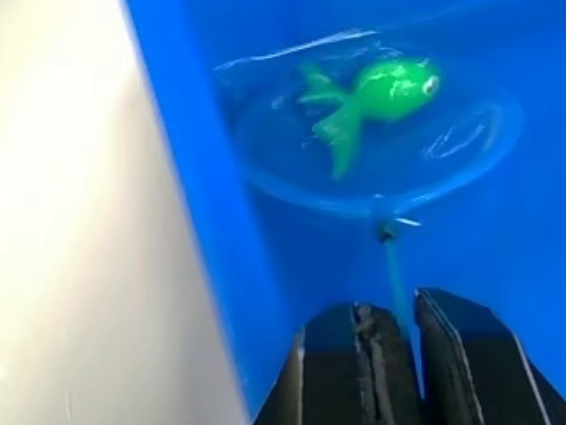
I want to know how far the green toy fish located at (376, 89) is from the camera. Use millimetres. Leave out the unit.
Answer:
175
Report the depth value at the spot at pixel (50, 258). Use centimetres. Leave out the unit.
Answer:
21.1
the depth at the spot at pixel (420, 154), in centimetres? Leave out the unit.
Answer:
17.4
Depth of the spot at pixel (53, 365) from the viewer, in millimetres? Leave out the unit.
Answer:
196
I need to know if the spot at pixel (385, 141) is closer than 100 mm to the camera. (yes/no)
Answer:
no
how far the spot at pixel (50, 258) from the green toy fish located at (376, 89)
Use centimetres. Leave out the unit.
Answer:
10.9
